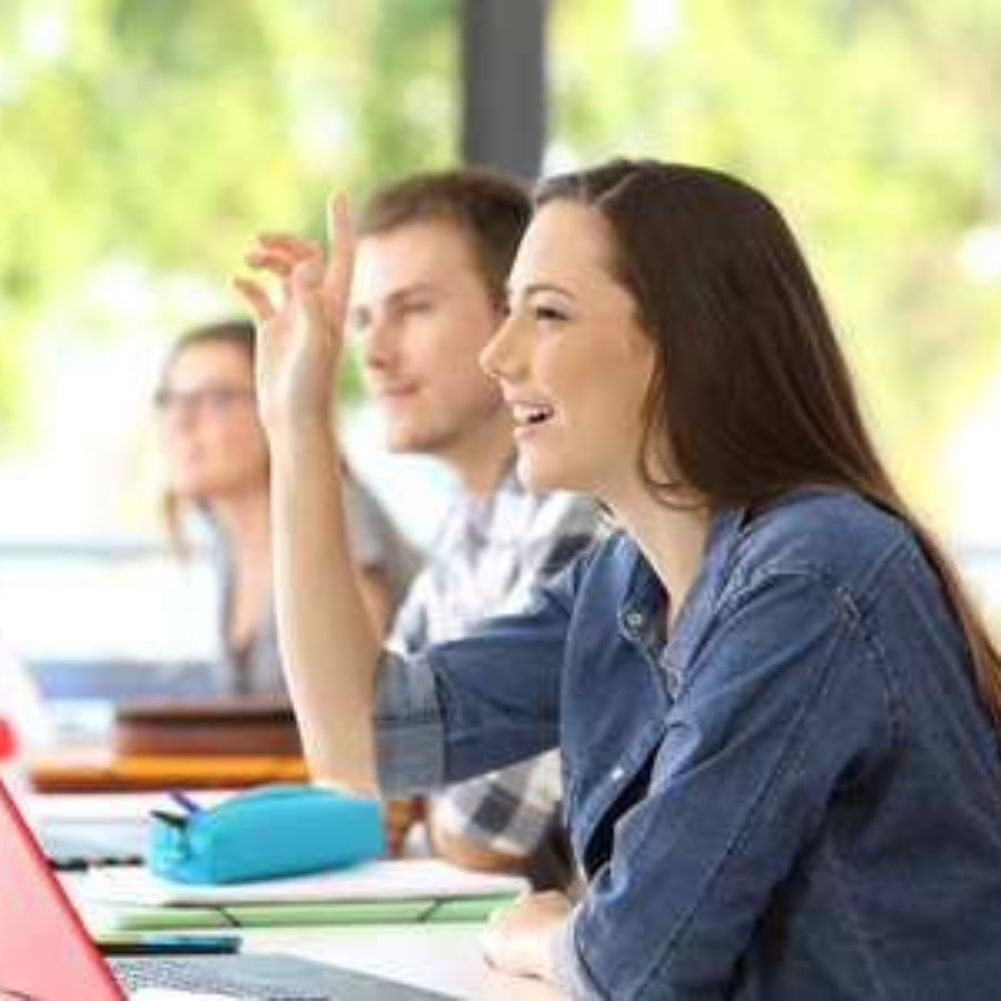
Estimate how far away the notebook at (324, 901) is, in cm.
343.2
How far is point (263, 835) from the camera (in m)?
3.474
